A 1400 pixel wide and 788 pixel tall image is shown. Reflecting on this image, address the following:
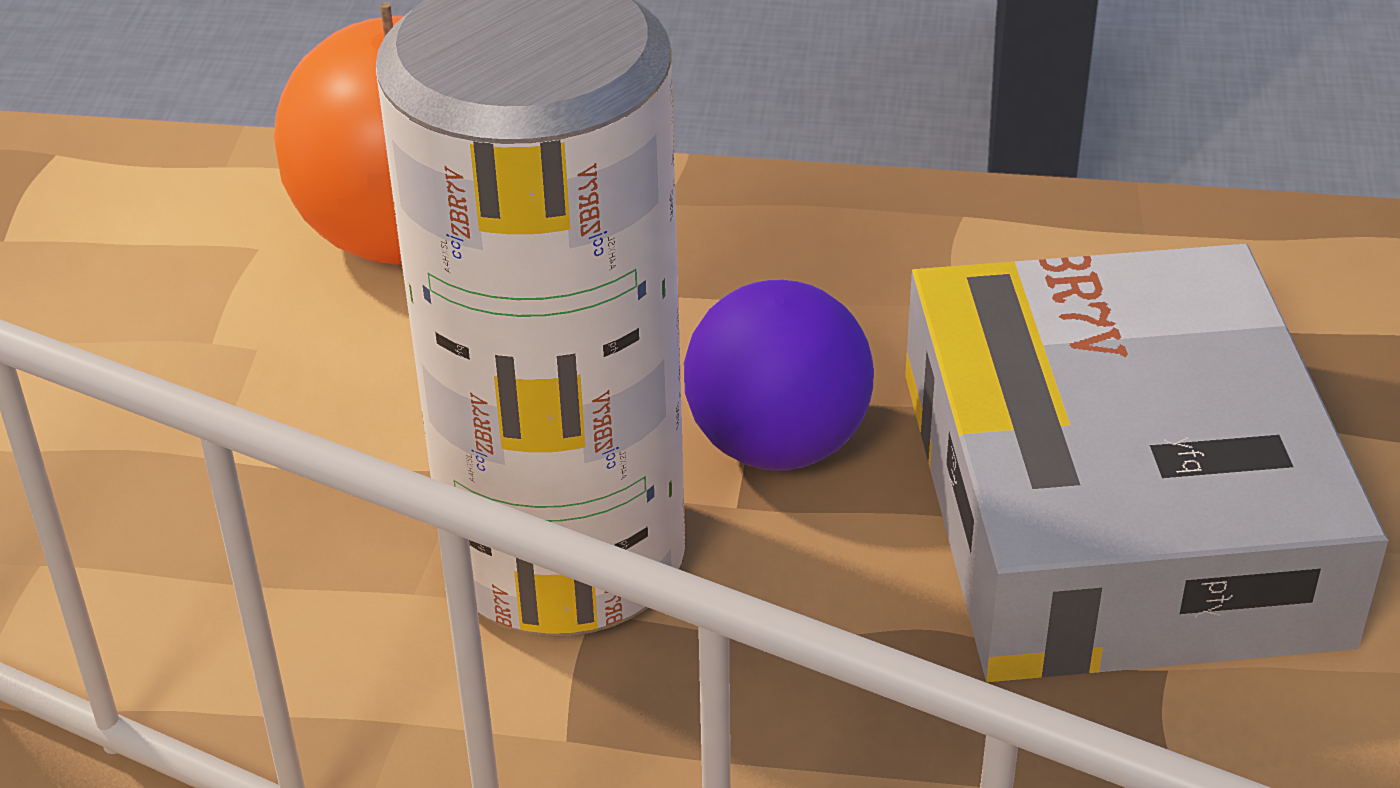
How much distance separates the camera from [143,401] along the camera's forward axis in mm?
355

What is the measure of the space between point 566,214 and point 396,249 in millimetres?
158

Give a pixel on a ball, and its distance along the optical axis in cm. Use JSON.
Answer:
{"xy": [778, 375], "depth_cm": 47.0}

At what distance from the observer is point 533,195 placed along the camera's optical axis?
381 millimetres

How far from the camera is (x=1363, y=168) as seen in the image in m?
1.98

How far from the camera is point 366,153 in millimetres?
519

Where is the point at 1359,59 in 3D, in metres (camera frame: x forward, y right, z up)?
(2.114, 0.637, 0.323)

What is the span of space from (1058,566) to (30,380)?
254mm

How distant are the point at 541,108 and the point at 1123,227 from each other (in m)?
0.23

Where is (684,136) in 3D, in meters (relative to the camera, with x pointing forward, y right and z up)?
(2.035, -0.014, 0.240)

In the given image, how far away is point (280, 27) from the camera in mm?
2188

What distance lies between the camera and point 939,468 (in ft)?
1.59

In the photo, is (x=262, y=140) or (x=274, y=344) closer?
(x=274, y=344)

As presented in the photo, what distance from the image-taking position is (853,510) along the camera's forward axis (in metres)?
0.49

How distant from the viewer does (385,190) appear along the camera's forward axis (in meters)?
0.52

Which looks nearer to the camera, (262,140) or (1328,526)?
(1328,526)

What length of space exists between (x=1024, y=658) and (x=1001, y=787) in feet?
0.45

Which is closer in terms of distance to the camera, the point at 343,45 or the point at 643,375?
the point at 643,375
